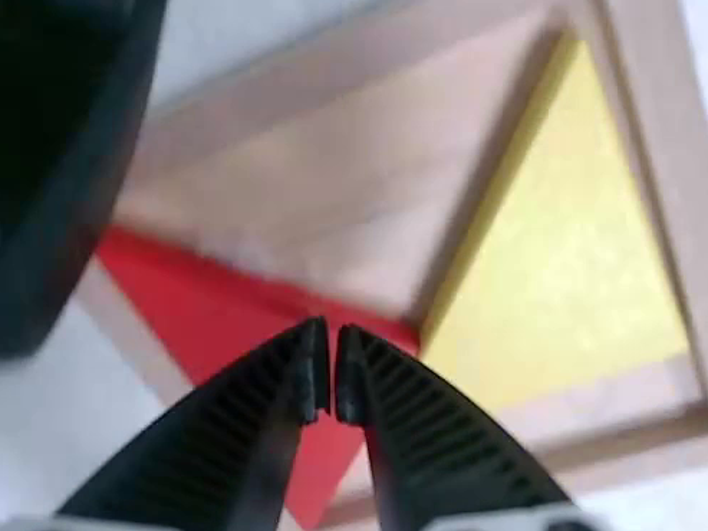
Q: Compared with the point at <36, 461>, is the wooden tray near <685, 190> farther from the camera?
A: no
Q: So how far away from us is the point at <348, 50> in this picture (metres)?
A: approx. 0.107 m
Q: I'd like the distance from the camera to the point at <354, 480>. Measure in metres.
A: approx. 0.177 m
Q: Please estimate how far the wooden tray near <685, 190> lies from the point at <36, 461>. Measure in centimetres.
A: approx. 17.1 cm
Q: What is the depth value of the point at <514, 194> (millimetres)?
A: approx. 120 mm
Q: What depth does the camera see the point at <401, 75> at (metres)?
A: approx. 0.110 m
